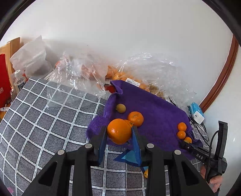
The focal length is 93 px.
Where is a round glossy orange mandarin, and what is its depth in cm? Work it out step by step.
Position in the image: (119, 131)
Opposite edges: (110, 122), (128, 140)
Span in pixels = sqrt((128 - 110)**2 + (140 - 122)**2) = 25 px
True span ~ 3.0 cm
Depth = focal length * true span / span in pixels = 93 * 3.0 / 25 = 11.2 cm
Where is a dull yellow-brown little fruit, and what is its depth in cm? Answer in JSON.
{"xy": [121, 108], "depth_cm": 23.9}
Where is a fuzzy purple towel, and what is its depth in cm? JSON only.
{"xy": [152, 110], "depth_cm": 31.2}
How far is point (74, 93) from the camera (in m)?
0.231
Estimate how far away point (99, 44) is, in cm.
34.5
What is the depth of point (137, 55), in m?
0.332
